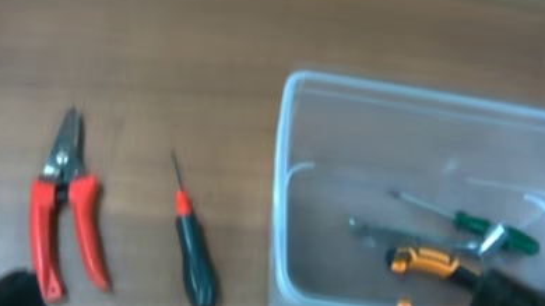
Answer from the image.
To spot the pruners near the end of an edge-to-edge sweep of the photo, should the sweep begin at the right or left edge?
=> right
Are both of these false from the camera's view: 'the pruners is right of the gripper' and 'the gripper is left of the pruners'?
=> yes
